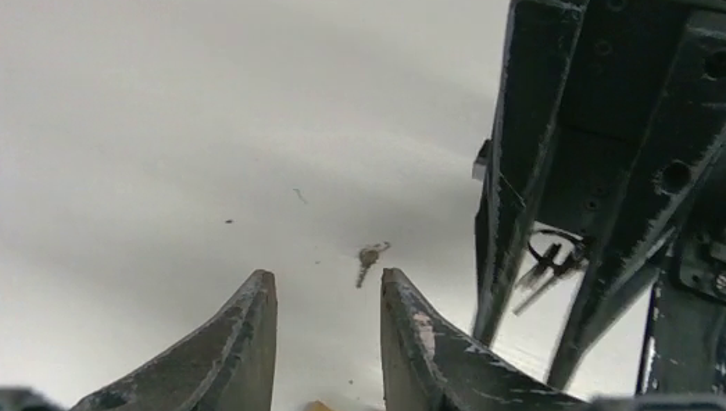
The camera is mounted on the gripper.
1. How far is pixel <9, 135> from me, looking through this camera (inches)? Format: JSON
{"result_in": 19.1}
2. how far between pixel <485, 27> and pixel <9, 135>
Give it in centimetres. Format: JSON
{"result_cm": 45.1}
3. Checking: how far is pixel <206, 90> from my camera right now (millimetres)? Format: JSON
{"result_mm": 530}
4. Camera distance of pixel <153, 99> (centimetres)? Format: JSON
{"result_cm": 51.9}
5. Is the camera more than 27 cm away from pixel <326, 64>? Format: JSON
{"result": true}
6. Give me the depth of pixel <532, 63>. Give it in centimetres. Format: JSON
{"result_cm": 18.2}
